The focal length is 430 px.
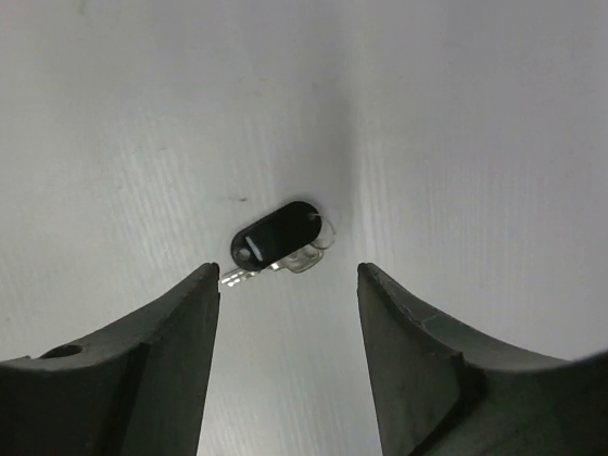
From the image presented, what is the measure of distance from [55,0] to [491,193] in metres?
0.218

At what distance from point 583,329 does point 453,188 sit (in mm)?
114

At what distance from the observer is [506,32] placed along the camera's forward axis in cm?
18.8

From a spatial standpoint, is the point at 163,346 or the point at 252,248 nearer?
the point at 163,346

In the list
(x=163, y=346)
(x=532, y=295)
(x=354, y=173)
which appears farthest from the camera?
(x=532, y=295)

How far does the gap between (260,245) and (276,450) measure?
13.2 cm

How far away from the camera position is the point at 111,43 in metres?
0.184

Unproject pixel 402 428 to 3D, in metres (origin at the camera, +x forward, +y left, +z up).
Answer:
(0.094, -0.022, -0.044)

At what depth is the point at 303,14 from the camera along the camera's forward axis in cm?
18.3

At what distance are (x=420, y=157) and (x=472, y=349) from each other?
0.141m

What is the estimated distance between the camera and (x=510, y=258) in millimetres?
221

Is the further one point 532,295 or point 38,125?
point 532,295

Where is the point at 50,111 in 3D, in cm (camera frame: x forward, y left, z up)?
(19.1, 11.7, 5.4)

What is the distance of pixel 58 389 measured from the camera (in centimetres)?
4.7

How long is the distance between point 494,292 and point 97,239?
208 mm

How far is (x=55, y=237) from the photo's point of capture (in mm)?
209

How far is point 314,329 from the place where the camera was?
22.9 centimetres

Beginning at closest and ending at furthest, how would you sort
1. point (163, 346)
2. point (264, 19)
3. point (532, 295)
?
1. point (163, 346)
2. point (264, 19)
3. point (532, 295)

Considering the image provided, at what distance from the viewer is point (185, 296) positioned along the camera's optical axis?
10.7 centimetres

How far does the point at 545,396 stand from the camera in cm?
4.7

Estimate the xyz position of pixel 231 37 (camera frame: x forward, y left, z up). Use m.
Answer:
(0.185, 0.032, 0.084)

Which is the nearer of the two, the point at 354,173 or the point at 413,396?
the point at 413,396

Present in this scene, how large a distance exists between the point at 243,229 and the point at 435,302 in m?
0.109
